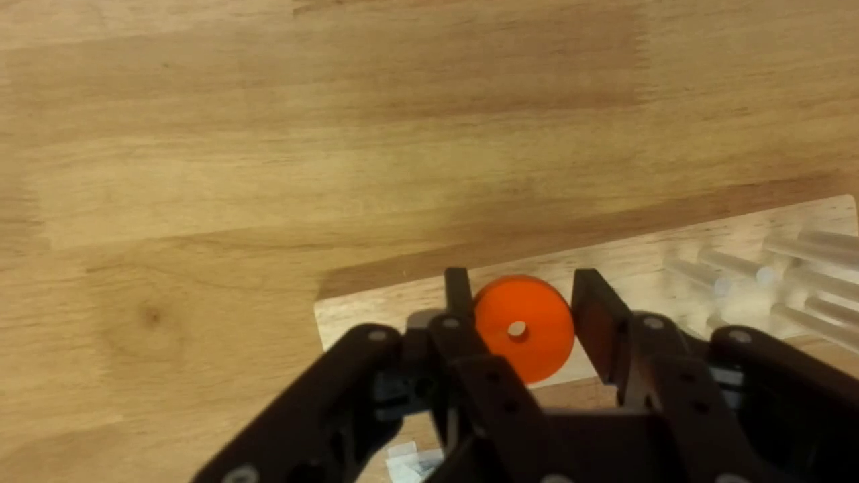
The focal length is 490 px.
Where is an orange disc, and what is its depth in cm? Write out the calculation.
Position in the image: (526, 336)
Opposite edges: (486, 284), (566, 361)
Apparent size = sqrt((566 - 486)^2 + (361 - 284)^2) = 111 px
True size ≈ 3.8 cm
Distance from the camera = focal length * true size / apparent size = 490 * 3.8 / 111 = 16.8 cm
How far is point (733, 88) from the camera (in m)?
0.196
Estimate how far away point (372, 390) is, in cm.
10.8
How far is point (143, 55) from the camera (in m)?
0.189
